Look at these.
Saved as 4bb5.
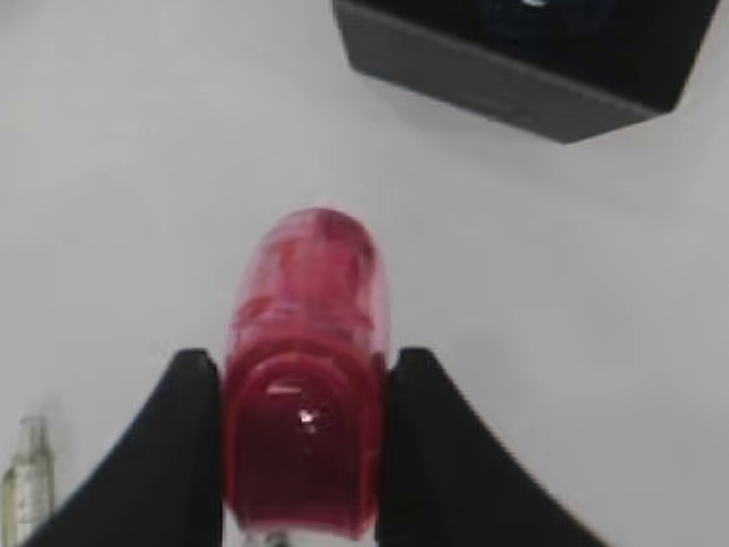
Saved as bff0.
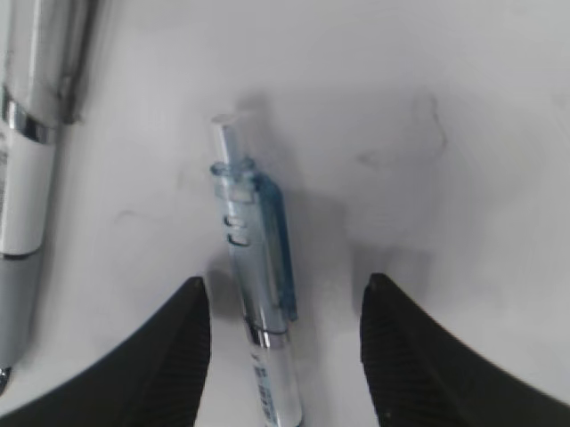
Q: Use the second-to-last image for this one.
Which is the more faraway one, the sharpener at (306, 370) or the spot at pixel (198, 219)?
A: The spot at pixel (198, 219).
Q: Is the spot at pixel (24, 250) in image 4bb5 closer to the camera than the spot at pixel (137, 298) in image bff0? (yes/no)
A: No.
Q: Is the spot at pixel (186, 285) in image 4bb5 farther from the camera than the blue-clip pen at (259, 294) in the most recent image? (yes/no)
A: Yes.
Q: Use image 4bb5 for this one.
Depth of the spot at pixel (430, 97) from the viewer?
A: ~28.6 centimeters.
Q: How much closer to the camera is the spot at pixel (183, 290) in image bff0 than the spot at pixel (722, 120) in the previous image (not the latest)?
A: 17.6 centimeters.
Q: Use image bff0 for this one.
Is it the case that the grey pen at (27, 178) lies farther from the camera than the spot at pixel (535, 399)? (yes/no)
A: Yes.
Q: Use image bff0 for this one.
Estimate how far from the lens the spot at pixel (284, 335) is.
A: ~12.1 centimeters.
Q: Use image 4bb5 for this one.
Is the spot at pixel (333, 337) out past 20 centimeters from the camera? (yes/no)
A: No.
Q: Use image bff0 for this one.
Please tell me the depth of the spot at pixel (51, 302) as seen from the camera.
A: ~12.4 centimeters.
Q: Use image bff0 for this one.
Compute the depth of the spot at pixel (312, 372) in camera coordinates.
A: ~13.2 centimeters.
